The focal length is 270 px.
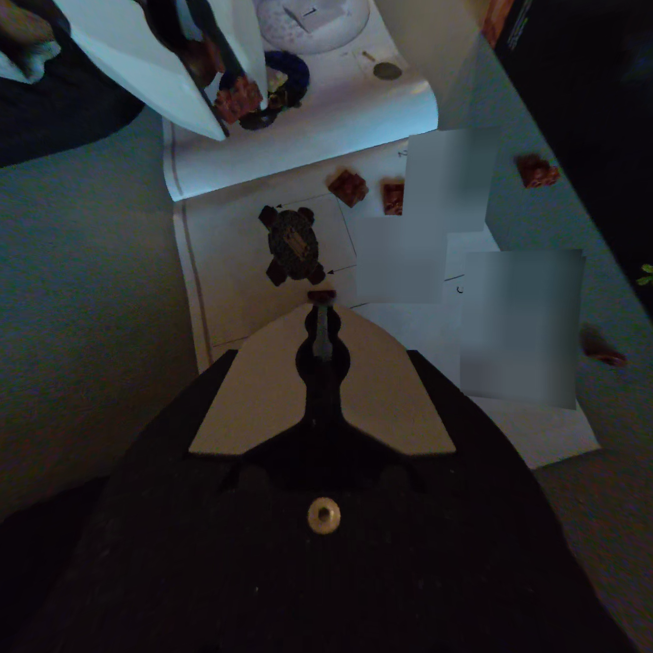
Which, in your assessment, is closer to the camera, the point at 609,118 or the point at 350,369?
the point at 350,369

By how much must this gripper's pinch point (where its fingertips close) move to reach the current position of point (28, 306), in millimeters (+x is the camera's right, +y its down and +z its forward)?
(-174, -1, 18)

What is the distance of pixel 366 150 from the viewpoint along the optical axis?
0.177 meters

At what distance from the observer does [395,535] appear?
0.154ft

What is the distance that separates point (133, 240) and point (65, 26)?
0.094 m

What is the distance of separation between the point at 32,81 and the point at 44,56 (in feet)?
0.061

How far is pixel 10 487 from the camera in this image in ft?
0.443

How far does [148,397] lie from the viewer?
143mm

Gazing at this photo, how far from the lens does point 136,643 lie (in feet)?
0.120

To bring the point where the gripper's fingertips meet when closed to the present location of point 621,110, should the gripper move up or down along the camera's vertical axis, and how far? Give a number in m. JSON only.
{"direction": "up", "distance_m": 0.092}

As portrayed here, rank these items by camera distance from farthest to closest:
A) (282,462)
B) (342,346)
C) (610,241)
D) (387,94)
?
(387,94), (610,241), (342,346), (282,462)

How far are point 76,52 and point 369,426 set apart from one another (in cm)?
30.0

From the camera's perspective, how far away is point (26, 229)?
0.576 feet

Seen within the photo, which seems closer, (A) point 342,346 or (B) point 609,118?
(A) point 342,346

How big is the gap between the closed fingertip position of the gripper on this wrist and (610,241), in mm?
160

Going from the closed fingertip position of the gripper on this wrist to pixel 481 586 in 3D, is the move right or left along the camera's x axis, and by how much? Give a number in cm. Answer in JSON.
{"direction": "right", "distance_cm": 2.5}

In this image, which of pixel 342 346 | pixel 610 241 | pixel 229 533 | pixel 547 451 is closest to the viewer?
pixel 229 533

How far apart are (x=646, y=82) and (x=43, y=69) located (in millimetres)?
341

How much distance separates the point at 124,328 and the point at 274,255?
94 millimetres

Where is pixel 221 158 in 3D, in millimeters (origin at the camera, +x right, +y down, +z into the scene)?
(-68, -108, 177)

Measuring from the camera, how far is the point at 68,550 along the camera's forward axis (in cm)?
11.0

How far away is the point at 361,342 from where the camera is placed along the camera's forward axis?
0.322ft

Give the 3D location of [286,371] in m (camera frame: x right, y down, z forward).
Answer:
(-0.013, 0.014, 0.086)

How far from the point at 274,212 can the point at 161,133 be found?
10.7 cm

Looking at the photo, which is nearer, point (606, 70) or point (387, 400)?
point (387, 400)

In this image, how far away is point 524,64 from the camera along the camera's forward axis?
173 millimetres

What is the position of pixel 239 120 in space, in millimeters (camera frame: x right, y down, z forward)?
(-59, -139, 185)
